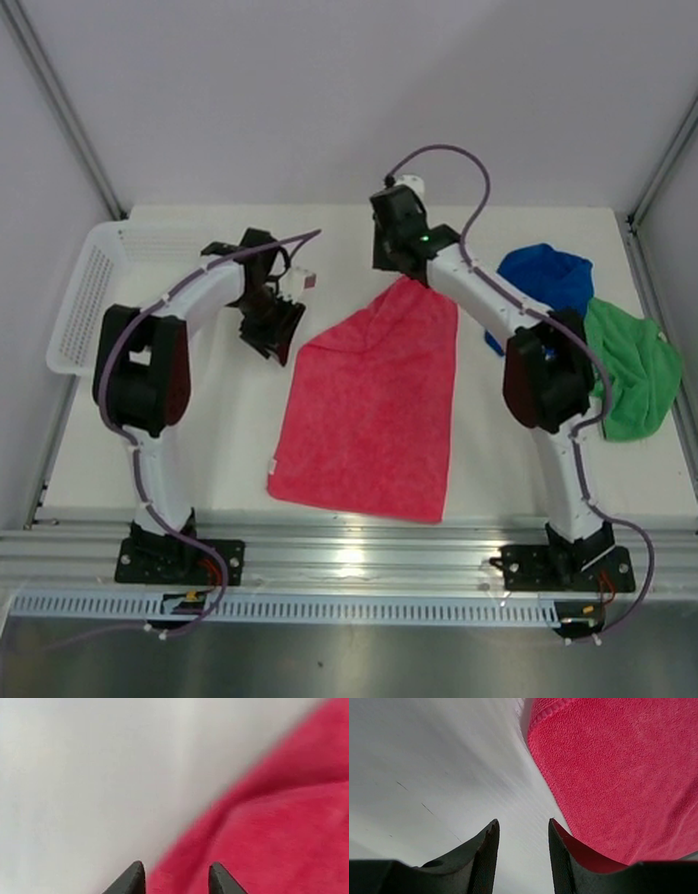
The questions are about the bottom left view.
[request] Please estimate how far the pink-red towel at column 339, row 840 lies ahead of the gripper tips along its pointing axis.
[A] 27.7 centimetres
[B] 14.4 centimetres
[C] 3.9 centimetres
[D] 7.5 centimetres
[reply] [D] 7.5 centimetres
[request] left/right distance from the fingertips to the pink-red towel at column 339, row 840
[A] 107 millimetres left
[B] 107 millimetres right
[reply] [B] 107 millimetres right
